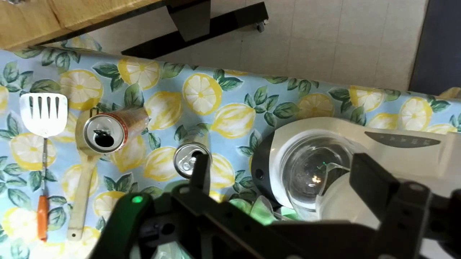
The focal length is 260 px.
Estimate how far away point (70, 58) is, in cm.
48.0
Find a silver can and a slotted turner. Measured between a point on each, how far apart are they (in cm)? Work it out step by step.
Silver can: pixel (112, 127), depth ≈ 36.0 cm
Slotted turner: pixel (42, 105), depth ≈ 46.6 cm
Gap across the image ≈ 17.7 cm
Depth gap = 46.6 − 36.0 = 10.6 cm
Straight-line distance = √(gap across the image² + depth gap²) = √(17.7² + 10.6²) = 20.6 cm
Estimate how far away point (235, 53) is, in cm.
125.4
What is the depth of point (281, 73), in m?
1.29
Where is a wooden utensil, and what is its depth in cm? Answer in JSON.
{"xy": [76, 221], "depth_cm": 53.2}
